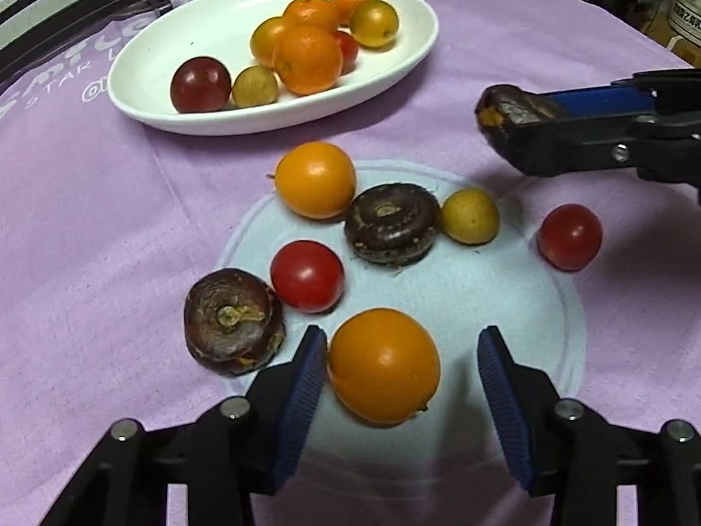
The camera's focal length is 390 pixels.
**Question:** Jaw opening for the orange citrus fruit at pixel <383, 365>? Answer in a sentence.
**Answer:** The span of the orange citrus fruit at pixel <383, 365> from edge to edge is 3.7 cm.

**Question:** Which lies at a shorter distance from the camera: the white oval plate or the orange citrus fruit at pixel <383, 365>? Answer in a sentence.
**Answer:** Measured from the camera, the closer of the white oval plate and the orange citrus fruit at pixel <383, 365> is the orange citrus fruit.

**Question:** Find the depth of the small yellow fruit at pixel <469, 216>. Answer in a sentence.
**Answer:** The z-distance from the camera to the small yellow fruit at pixel <469, 216> is 16.7 cm.

